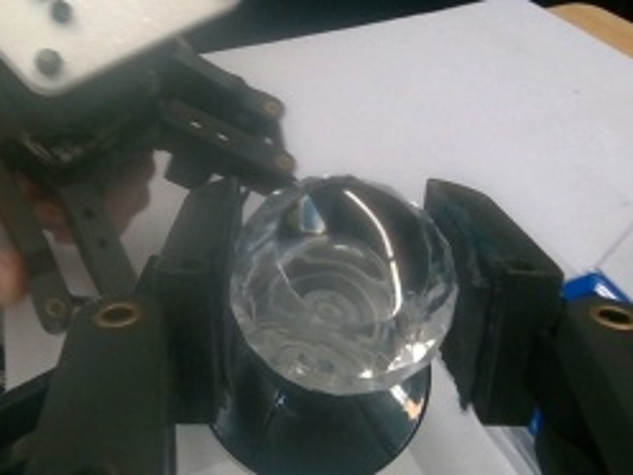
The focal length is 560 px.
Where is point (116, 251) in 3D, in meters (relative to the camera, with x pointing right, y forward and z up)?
(-0.060, 0.162, -0.004)

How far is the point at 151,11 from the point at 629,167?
0.337 m

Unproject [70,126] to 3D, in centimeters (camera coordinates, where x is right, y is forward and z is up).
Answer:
(-7.4, 16.1, 3.3)

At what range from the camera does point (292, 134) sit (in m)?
0.378

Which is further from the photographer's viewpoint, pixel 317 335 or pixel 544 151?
pixel 544 151

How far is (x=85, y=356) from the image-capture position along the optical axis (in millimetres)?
65

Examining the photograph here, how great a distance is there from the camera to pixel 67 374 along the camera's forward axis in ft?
0.203

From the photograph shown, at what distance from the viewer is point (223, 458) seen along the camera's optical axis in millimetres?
221

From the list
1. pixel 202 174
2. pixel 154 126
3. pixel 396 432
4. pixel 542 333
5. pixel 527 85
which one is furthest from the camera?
pixel 527 85

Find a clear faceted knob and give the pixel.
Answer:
[340, 269]

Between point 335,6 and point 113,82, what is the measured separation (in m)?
1.092

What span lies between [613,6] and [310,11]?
0.751m

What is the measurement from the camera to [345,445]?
0.099 m

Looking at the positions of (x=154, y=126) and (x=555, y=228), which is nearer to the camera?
(x=154, y=126)

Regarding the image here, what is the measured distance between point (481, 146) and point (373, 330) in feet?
1.031

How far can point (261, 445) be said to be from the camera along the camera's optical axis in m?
0.098

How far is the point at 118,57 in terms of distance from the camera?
4.87 inches

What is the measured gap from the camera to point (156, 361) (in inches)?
2.54
